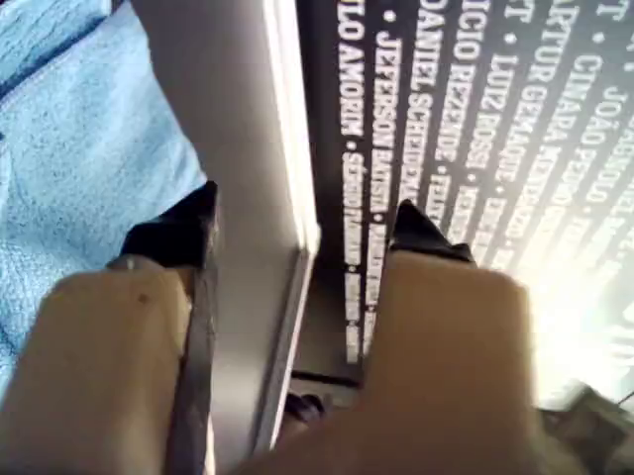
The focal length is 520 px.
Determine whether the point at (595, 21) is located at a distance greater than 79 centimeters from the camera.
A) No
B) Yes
A
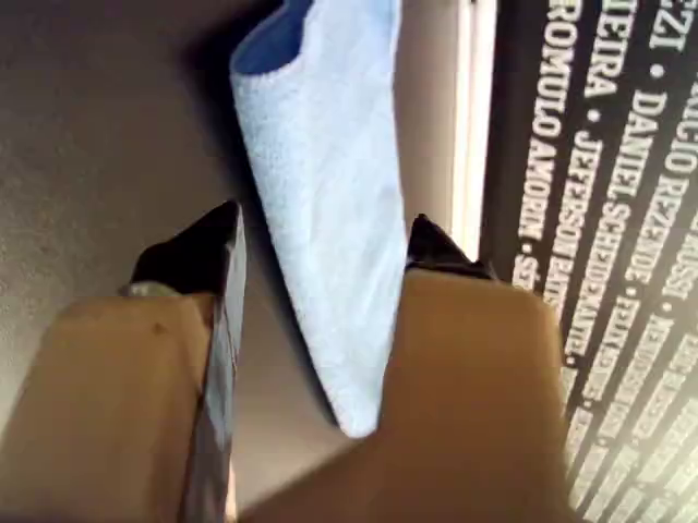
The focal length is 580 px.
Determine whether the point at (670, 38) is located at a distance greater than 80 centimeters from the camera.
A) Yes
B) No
B
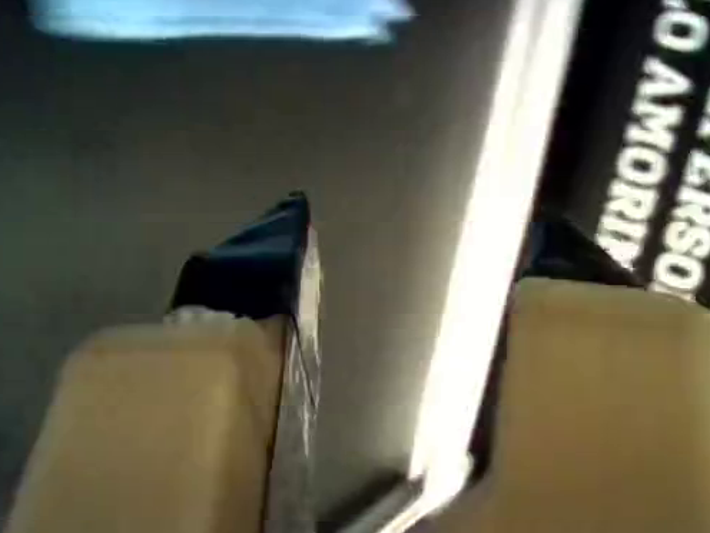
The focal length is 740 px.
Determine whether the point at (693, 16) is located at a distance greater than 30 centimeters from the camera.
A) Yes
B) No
A
